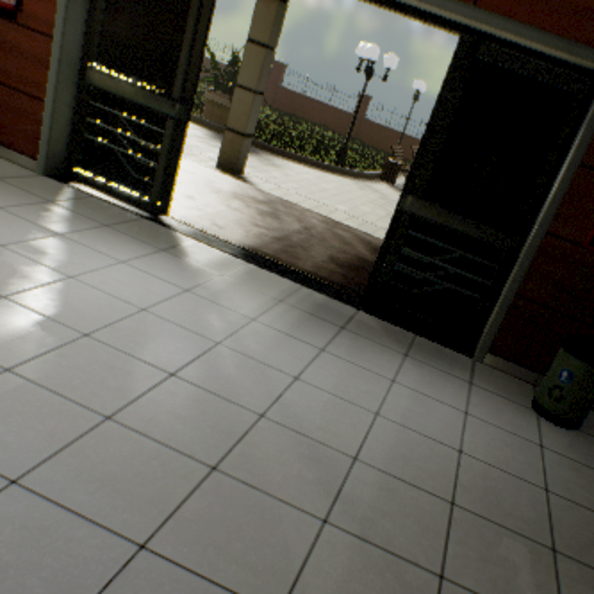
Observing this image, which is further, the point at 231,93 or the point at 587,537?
the point at 231,93

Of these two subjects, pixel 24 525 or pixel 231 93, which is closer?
pixel 24 525

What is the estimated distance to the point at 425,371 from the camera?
3870mm

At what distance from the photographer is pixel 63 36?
492cm

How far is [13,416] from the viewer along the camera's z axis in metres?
2.31

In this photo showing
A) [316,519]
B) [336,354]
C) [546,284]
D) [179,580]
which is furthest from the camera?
[546,284]

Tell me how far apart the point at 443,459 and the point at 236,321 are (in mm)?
1568

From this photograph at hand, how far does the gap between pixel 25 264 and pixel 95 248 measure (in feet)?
2.01

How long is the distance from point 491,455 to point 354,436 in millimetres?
850

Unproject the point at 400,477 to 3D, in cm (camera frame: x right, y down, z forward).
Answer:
(50, 87, 264)

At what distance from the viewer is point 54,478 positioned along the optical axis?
2059mm

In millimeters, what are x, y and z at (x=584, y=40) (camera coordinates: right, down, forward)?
(1872, -1654, 3654)

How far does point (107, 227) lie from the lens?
4.60 m

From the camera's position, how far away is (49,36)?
4971 millimetres

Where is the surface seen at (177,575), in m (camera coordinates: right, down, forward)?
(-0.38, 0.89, 1.81)

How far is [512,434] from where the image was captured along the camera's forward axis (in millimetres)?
3385

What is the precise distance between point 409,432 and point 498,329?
159 centimetres

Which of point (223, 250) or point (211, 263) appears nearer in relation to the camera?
point (211, 263)

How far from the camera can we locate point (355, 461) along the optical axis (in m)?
2.66

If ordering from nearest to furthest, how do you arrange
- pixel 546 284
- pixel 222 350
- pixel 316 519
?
pixel 316 519 < pixel 222 350 < pixel 546 284

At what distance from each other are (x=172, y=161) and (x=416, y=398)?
304 centimetres

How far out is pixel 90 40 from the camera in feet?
16.8

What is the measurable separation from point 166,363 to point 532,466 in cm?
210
